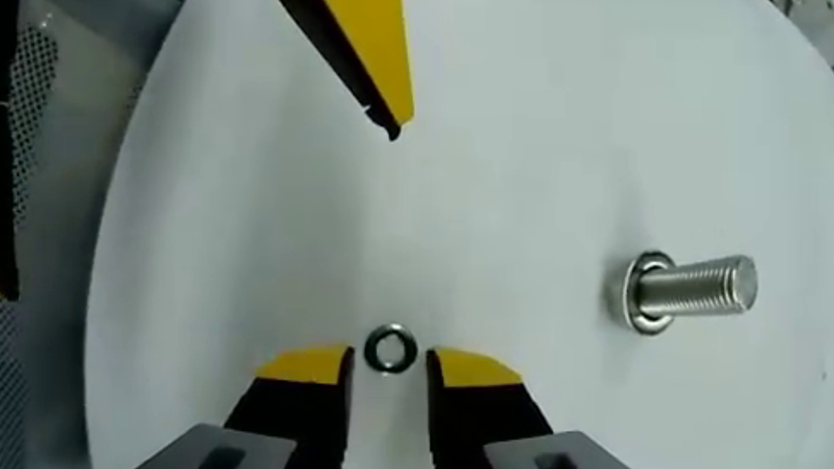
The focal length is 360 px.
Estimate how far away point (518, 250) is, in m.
0.133
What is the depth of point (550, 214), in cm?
13.6
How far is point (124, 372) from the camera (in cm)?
11.8
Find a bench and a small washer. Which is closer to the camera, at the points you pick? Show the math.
Bench: at (584, 83), depth ≈ 15.4 cm
Small washer: at (391, 351), depth ≈ 12.3 cm
Comparison: 12.3 < 15.4
Answer: small washer
